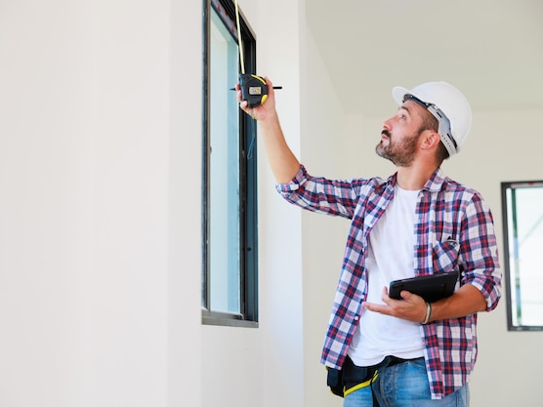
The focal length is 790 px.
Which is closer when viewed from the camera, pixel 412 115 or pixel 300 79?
pixel 412 115

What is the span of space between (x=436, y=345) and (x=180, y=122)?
907 mm

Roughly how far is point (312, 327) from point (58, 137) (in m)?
2.68

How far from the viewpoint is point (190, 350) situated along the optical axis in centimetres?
165

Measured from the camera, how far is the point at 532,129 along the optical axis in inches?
286

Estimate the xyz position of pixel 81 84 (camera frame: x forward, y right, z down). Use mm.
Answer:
(1625, -391, -245)

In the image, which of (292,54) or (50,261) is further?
(292,54)

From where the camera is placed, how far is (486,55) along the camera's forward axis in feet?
18.7

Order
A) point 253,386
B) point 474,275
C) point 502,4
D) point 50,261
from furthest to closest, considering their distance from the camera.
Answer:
1. point 502,4
2. point 253,386
3. point 474,275
4. point 50,261

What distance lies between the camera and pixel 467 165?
7258mm

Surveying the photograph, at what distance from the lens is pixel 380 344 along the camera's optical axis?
2092 mm

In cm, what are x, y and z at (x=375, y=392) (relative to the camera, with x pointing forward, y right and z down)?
(207, 27, 50)

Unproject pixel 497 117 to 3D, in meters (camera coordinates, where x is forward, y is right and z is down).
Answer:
(7.31, 2.08, -0.79)

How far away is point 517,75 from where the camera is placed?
246 inches

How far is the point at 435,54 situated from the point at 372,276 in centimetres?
382

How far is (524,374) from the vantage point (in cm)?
694

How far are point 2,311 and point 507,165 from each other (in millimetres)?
6361

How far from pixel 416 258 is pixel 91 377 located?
38.1 inches

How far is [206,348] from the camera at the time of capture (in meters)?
2.49

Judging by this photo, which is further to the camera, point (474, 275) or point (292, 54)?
point (292, 54)

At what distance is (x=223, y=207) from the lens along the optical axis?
122 inches

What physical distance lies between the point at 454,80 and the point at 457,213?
4.38 metres

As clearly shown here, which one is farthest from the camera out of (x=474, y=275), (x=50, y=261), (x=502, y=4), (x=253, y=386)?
(x=502, y=4)
